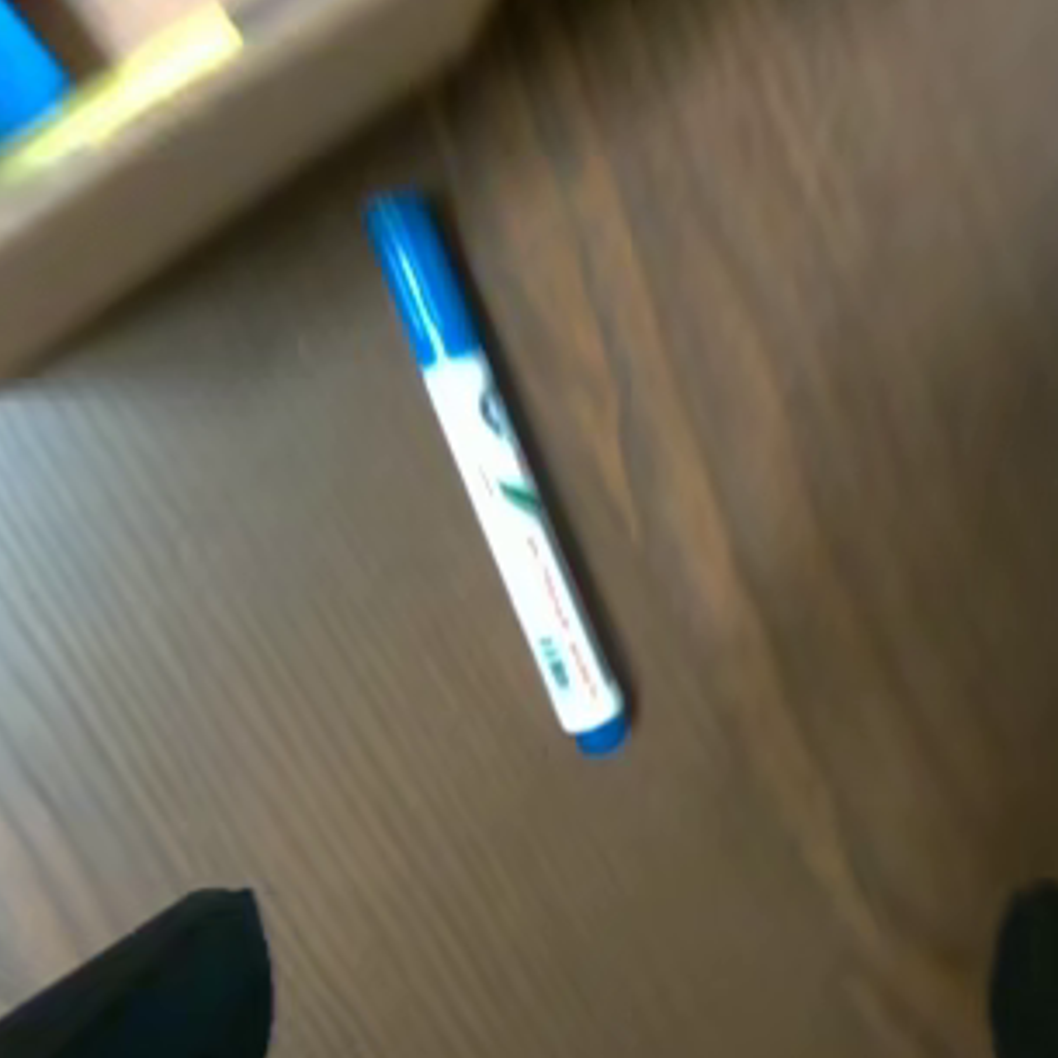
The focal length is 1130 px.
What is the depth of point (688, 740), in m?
0.296
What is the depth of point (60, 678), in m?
0.255
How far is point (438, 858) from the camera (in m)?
0.284
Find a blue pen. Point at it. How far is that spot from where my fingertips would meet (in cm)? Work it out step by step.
Where the fingertips would meet: at (618, 966), depth ≈ 9.5 cm
Blue pen: at (404, 230), depth ≈ 25.0 cm
Ahead = object depth - fingertip depth = 25.0 - 9.5 = 15.5 cm
Right of the fingertips ≈ -4.8 cm
Down from the fingertips ≈ -10.7 cm
Total distance = sqrt(ahead^2 + right^2 + down^2) = sqrt(15.5^2 + (-4.8)^2 + (-10.7)^2) = 19.4 cm
